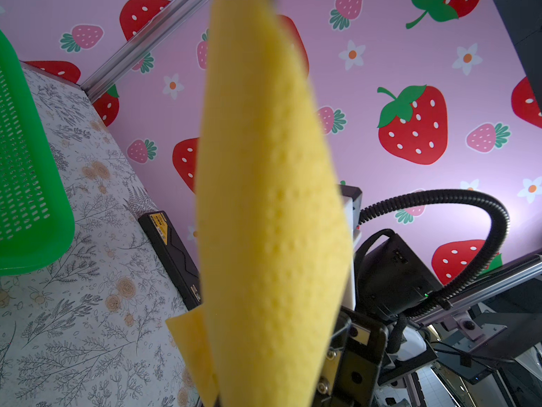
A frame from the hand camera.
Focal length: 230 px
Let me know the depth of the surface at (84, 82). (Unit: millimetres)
About 628 mm.
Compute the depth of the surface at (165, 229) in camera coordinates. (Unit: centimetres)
About 57.4 cm.
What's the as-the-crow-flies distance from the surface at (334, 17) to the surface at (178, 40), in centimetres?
About 40.4 cm.
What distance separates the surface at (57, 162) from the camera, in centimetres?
About 41.2 cm.
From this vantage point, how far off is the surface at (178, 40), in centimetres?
About 63.5 cm.
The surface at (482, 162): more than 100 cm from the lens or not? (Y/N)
N.
